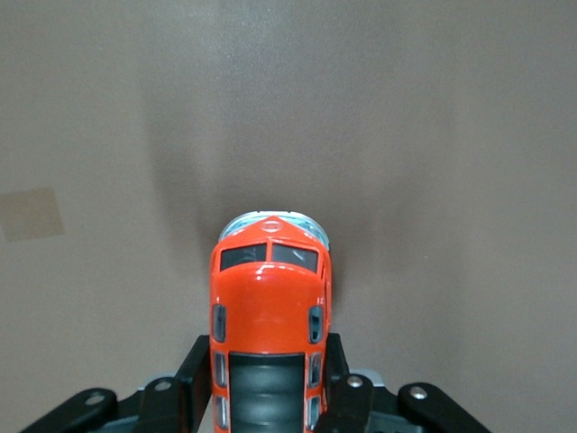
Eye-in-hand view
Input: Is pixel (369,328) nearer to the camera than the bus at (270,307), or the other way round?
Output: The bus at (270,307)
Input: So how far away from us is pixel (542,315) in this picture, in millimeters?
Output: About 176 millimeters
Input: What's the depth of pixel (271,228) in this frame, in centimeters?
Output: About 13.5 centimeters
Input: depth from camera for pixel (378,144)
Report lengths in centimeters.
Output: About 16.1 centimeters
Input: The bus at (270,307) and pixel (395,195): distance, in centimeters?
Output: About 8.3 centimeters
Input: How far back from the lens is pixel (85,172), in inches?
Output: About 6.4 inches
